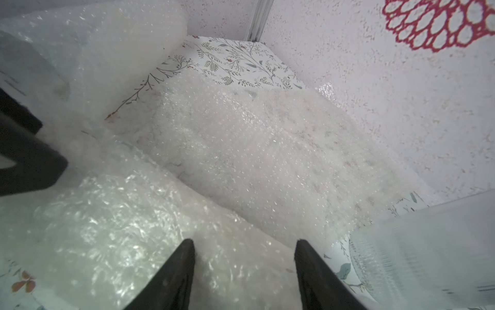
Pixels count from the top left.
(1) Does the TCP fall short of the bubble wrap seen at (269, 151) after 8.1 cm along its heading? Answer yes or no.
Solution: Yes.
(2) Estimate how far the bubble wrap seen at (269, 151) sits to the left or right of the gripper tips. (Unit: centimetres) Leave out the unit. Count right as positive.
Solution: +4
